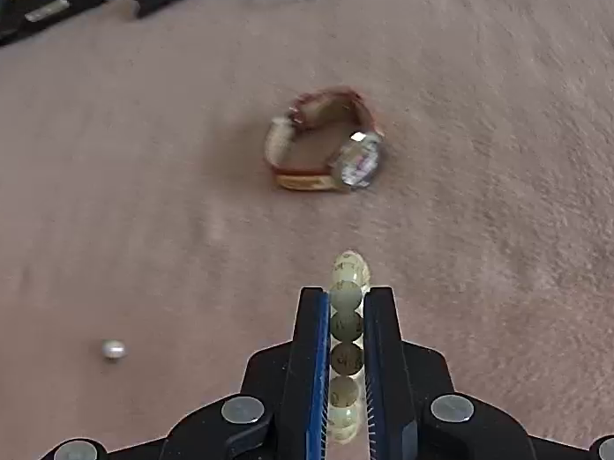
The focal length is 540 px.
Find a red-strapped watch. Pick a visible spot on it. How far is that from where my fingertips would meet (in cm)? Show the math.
Where the fingertips would meet: at (349, 313), depth ≈ 12.9 cm
Red-strapped watch: at (354, 164), depth ≈ 25.7 cm
Ahead = object depth - fingertip depth = 25.7 - 12.9 = 12.8 cm
Right of the fingertips ≈ 0.3 cm
Down from the fingertips ≈ -3.6 cm
Distance = √(ahead² + right² + down²) = √(12.8² + 0.3² + (-3.6)²) = 13.3 cm
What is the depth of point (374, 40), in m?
0.33
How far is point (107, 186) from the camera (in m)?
0.30
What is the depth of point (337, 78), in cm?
31.5
